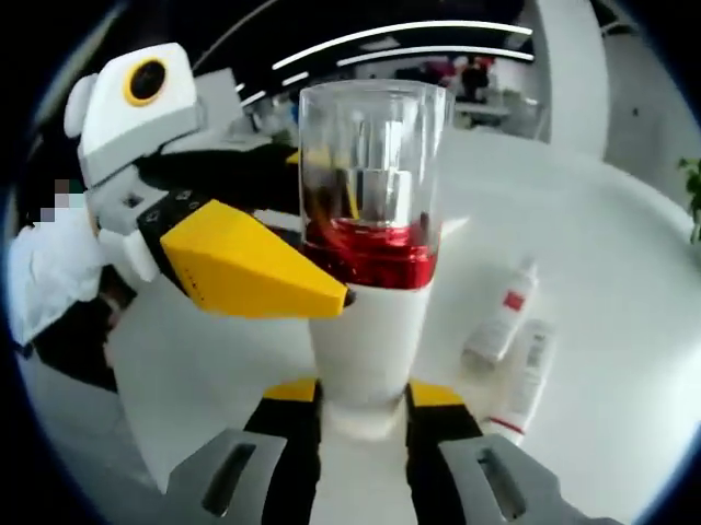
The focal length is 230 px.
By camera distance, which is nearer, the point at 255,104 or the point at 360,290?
the point at 360,290

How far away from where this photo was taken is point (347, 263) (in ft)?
0.217

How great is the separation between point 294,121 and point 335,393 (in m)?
3.124

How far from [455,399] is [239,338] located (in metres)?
0.209

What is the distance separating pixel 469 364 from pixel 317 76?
424.5cm

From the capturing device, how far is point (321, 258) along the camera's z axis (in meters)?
0.068

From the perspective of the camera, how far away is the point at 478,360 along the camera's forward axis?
5.39 inches

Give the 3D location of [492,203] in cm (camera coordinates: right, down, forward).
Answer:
(19.2, -10.4, 30.0)

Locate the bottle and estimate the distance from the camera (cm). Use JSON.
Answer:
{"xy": [370, 273], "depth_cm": 6.6}

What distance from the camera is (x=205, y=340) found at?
212mm

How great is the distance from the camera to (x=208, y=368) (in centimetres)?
18.5

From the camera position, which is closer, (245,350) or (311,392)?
(311,392)

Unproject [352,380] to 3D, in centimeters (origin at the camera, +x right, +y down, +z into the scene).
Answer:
(-0.5, 4.3, 8.6)

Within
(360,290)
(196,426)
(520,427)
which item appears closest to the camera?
(360,290)

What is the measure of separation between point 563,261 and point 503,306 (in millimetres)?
142

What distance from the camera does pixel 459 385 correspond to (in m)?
0.142

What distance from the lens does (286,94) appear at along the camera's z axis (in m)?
2.911

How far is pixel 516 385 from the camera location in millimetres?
107
